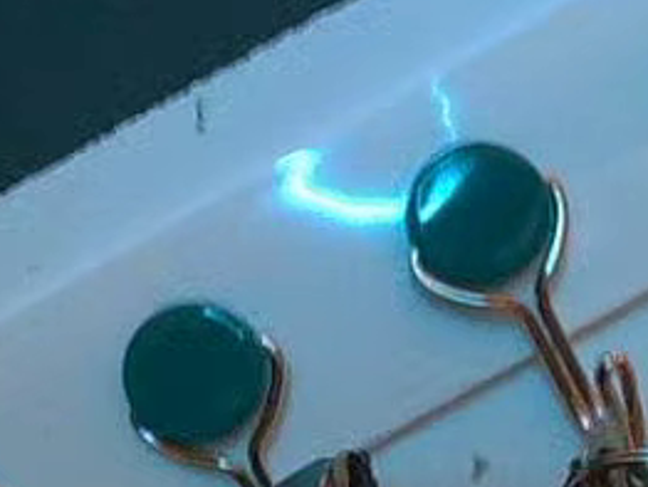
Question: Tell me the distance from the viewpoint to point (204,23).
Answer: 15 centimetres.

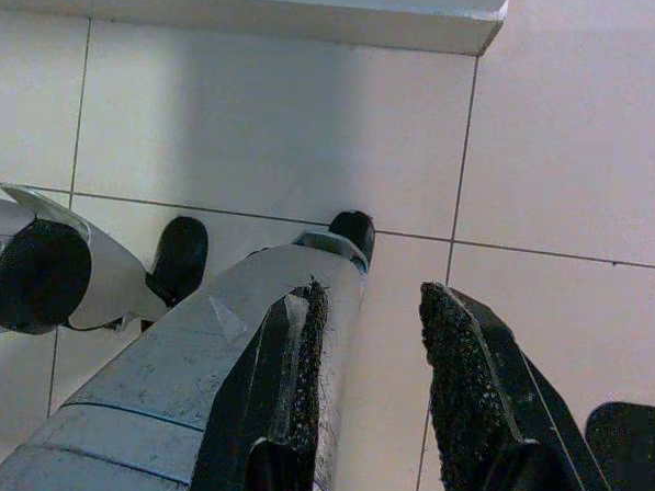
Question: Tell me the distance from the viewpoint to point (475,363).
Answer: 8 centimetres.

